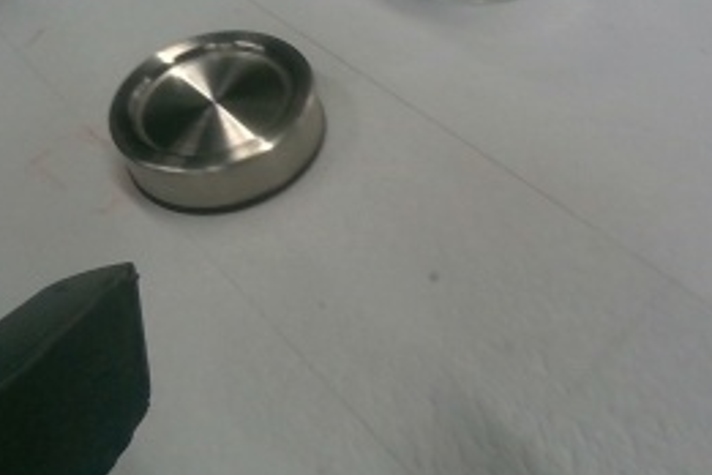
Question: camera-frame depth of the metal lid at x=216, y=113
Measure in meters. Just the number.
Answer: 0.201

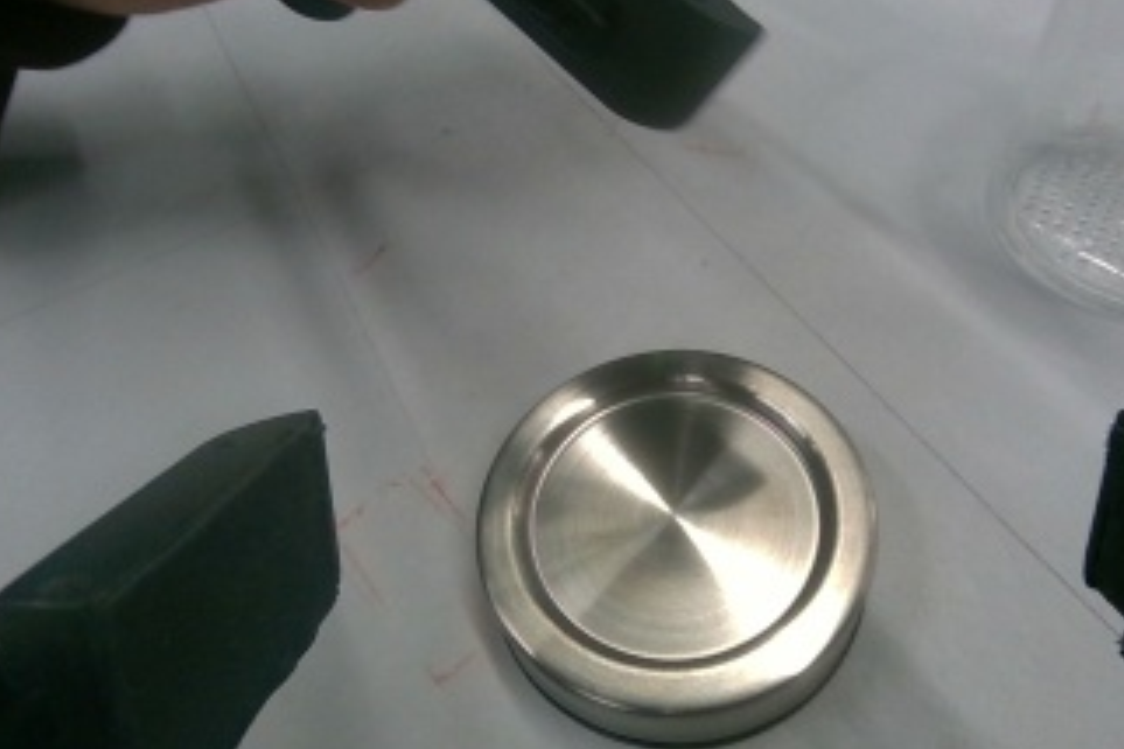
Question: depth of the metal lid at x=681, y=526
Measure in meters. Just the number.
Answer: 0.136

